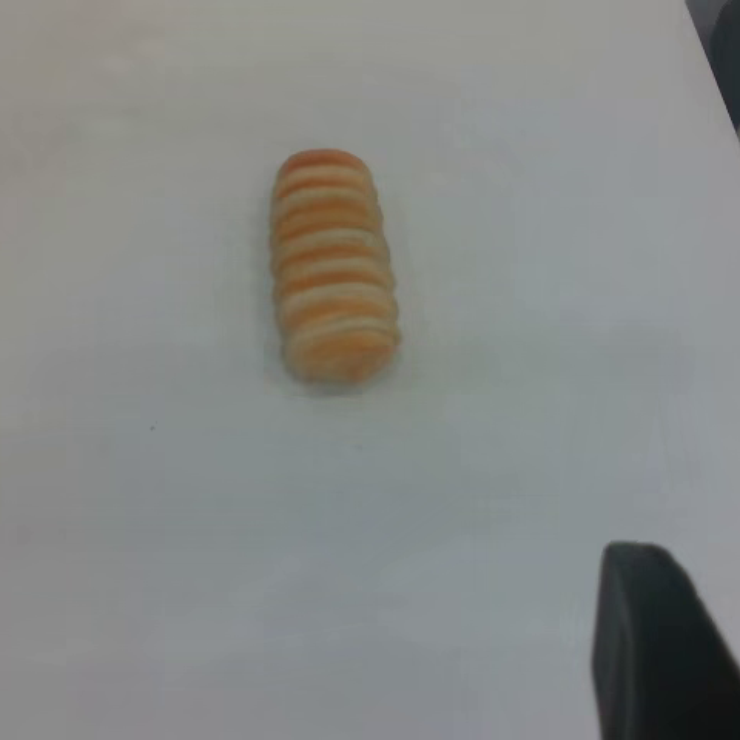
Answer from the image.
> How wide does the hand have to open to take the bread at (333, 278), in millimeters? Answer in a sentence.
The span of the bread at (333, 278) from edge to edge is 61 millimeters.
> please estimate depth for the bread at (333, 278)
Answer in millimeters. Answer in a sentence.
From where the picture was taken, the bread at (333, 278) is about 473 millimeters away.
